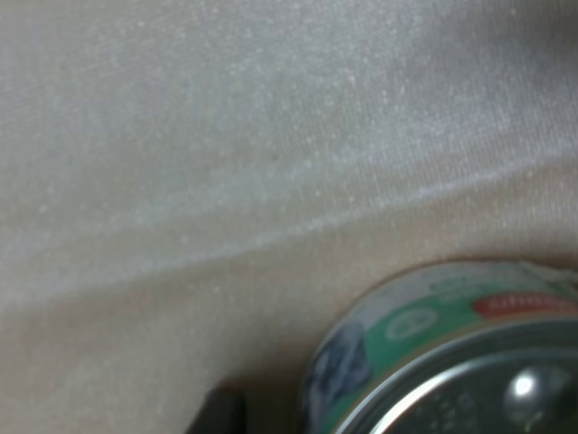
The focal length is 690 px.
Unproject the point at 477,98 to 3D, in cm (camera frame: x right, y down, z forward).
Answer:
(3.3, -2.1, 12.3)

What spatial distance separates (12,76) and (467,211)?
0.083 metres

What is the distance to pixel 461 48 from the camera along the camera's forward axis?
0.397 ft

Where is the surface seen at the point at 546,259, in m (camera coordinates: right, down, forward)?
(0.048, 0.008, 0.131)

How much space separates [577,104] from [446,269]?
3.7 cm

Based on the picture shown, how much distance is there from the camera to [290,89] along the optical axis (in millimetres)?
121

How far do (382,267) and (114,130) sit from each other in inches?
2.13

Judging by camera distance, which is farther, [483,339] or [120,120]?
[120,120]

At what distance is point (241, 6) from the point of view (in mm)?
117

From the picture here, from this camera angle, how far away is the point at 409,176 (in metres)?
0.126

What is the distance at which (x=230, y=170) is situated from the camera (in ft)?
0.404

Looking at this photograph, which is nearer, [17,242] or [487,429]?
[487,429]

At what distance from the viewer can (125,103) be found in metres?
0.119

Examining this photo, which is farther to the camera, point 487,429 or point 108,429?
point 108,429

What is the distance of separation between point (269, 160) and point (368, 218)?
2.1 cm

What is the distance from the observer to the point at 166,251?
0.126 m

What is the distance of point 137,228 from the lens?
124 mm

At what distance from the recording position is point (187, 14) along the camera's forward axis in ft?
0.383

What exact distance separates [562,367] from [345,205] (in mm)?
45

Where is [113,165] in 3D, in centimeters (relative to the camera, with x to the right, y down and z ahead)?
(-3.1, -0.9, 12.2)

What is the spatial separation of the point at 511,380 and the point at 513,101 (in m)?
0.050
